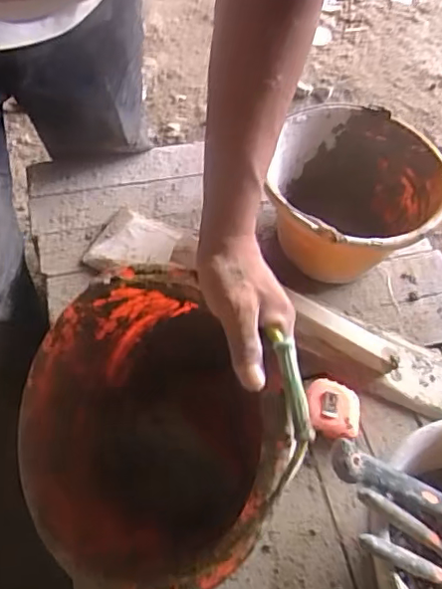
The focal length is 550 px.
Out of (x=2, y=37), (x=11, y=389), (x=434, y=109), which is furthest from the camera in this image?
(x=434, y=109)

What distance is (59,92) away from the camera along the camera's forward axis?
64.2 centimetres

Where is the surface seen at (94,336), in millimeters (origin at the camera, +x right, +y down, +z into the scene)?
(-135, 44, 590)

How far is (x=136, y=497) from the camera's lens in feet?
1.842

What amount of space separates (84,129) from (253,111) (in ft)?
1.258

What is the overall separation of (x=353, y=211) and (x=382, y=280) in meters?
0.112

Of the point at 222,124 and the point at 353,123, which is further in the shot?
the point at 353,123

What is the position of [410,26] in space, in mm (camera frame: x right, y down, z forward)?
(640, -905, 1820)

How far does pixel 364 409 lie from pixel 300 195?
0.324 meters

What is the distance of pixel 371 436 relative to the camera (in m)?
0.709

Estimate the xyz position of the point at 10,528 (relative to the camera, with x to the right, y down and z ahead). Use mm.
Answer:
(-370, 411, 998)

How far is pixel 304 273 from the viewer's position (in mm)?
831

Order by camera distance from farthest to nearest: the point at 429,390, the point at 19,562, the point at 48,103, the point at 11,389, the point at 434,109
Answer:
1. the point at 434,109
2. the point at 11,389
3. the point at 19,562
4. the point at 429,390
5. the point at 48,103

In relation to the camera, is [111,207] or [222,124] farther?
[111,207]

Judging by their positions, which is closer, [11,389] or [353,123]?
[353,123]

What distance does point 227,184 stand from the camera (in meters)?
0.450

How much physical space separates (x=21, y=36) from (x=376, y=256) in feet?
1.644

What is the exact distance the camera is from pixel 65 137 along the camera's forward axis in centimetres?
76.2

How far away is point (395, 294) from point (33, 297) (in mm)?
718

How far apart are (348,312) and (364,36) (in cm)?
136.6

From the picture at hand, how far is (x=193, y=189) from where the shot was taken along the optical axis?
2.874ft

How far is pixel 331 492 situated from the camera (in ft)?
2.197

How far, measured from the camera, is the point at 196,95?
157.2cm
